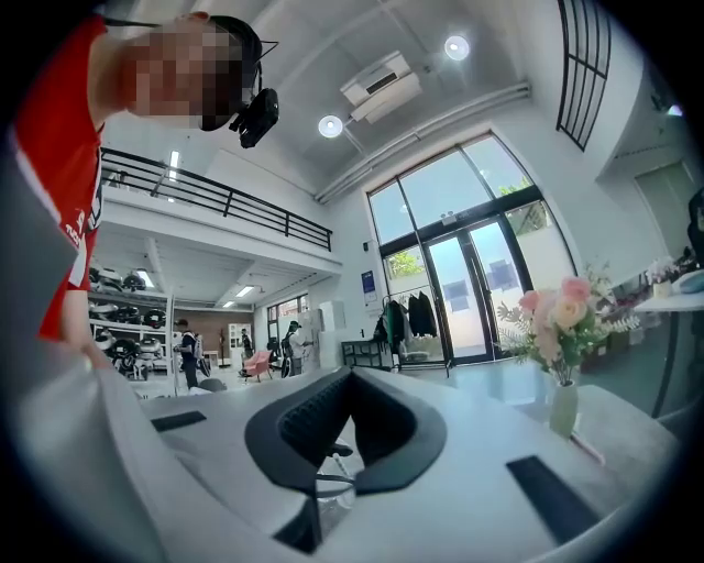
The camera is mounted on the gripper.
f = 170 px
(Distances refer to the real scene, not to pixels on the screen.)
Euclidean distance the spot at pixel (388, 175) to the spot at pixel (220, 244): 160.5 inches.
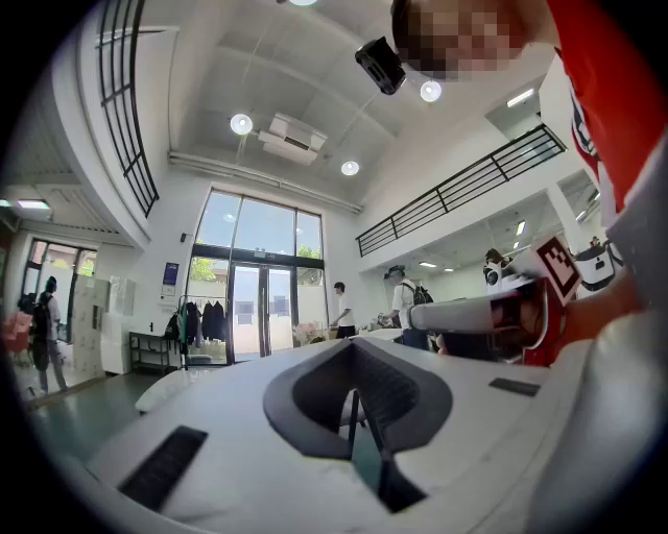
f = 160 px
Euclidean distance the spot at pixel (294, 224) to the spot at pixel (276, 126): 110.9 inches.
